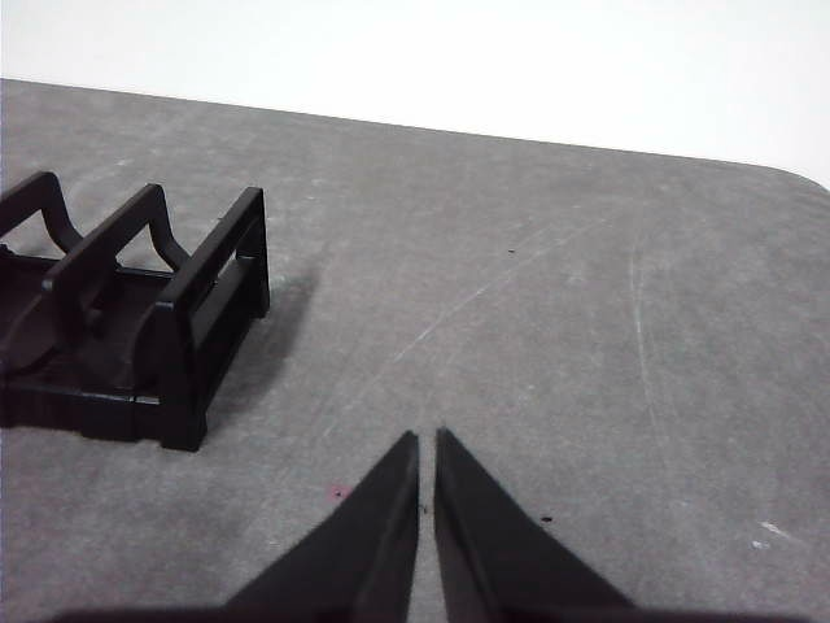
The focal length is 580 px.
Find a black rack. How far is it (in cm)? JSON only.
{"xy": [82, 334], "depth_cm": 24.5}
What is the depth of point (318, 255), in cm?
42.2
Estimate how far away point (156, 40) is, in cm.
65.7
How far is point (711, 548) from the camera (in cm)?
24.8
